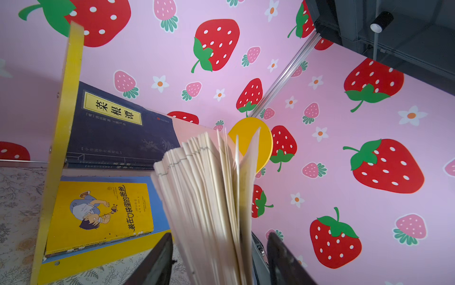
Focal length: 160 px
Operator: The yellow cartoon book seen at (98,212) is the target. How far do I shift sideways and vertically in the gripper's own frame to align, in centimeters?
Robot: left 29.8, down 21.6
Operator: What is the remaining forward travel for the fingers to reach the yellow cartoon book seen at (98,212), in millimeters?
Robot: 228
